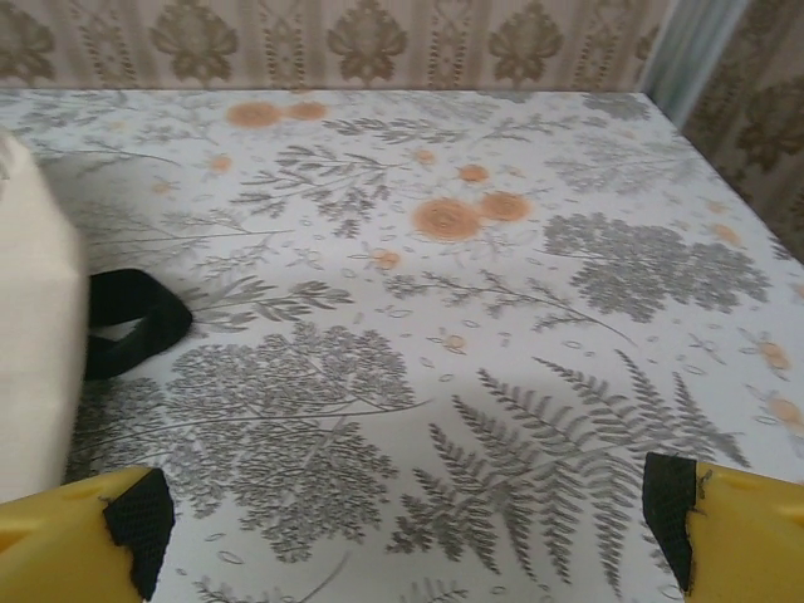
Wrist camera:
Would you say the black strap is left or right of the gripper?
left

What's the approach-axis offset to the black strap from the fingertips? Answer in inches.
5.6 inches

